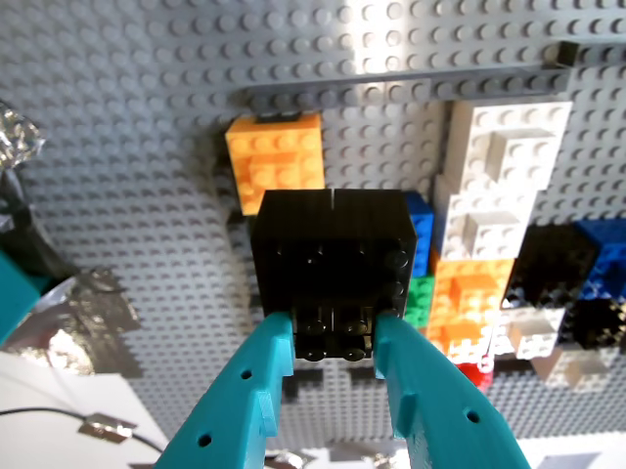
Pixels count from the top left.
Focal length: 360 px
**Question:** Camera distance of pixel (54,67)? [m]
**Answer:** 0.127 m from the camera.

**Question:** depth of pixel (378,74)
[m]
**Answer:** It's 0.124 m away.

**Question:** Pick the farther one: pixel (68,446) or pixel (467,268).
**Answer:** pixel (68,446)

**Question:** Calculate the distance from pixel (455,312) to pixel (143,203). [m]
**Answer:** Around 0.143 m.

